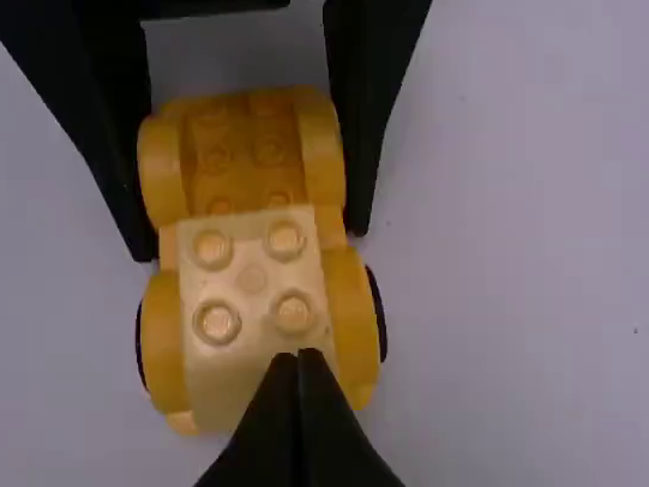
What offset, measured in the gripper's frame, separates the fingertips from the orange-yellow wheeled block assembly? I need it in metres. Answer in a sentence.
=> In gripper coordinates, the offset from the fingertips to the orange-yellow wheeled block assembly is 0.009 metres to the left, 0.011 metres up and 0.019 metres forward.
